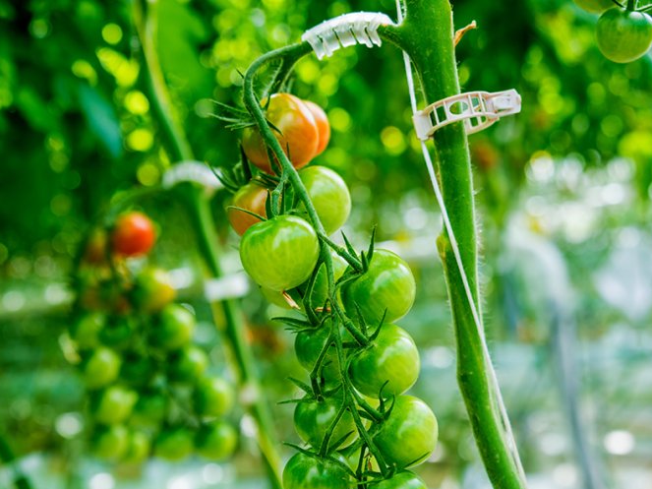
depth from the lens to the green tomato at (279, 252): 0.388 m
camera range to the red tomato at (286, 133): 0.451 m
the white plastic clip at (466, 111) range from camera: 0.380 m
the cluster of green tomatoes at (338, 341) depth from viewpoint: 0.388 m
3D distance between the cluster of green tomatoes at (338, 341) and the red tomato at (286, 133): 0.103 m
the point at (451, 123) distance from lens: 0.387 m
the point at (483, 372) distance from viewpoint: 0.397 m
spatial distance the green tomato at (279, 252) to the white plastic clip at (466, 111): 0.079 m
